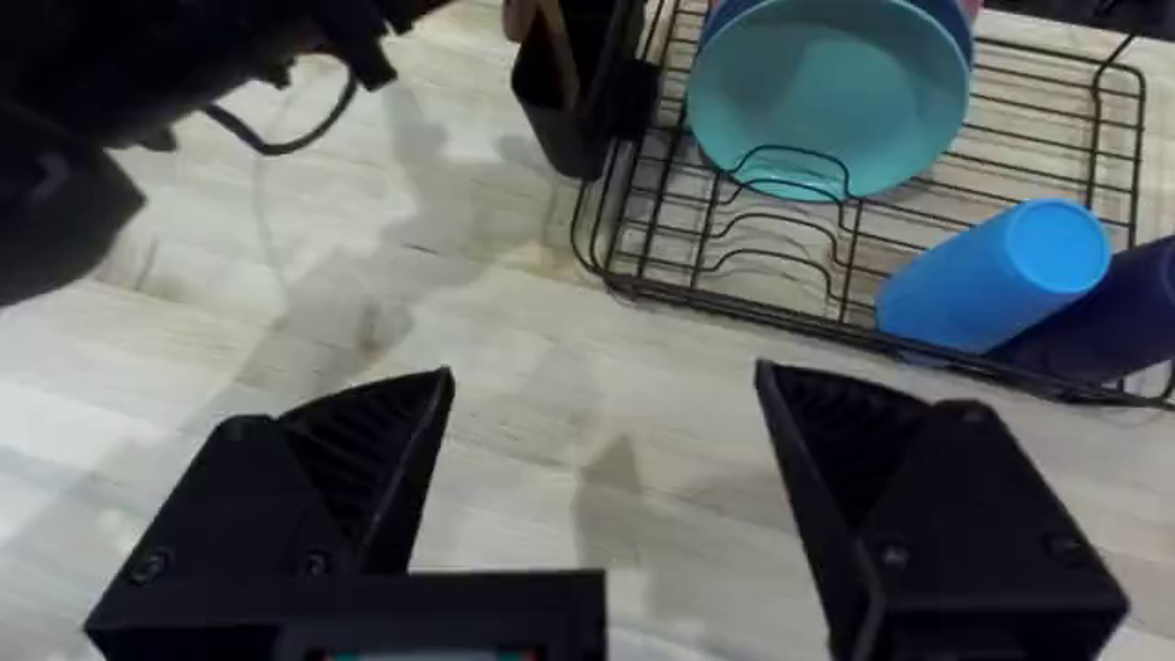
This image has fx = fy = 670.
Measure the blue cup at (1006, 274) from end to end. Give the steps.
True size: about 13.9 cm
Edges: (892, 333), (1100, 227)
Apparent size = sqrt((1100 - 892)^2 + (333 - 227)^2) = 233 px
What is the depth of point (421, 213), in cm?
54.1
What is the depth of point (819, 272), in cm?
51.3
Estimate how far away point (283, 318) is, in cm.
52.4
